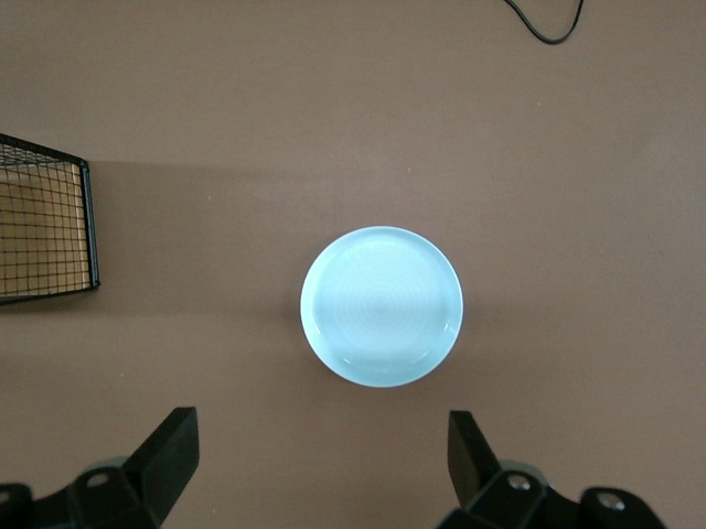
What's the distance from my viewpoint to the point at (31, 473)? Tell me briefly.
54 centimeters.

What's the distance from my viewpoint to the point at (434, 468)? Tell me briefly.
52 centimeters.

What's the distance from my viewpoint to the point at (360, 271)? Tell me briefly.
50 centimeters.

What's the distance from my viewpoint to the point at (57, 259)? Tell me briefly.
49 centimeters.

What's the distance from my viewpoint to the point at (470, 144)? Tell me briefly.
49 centimeters.

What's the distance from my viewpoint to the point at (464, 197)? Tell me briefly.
49 centimeters.

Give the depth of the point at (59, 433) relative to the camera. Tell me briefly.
Depth: 53 centimeters.

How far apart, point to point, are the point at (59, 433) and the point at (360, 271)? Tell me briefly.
Roughly 43 centimeters in a straight line.

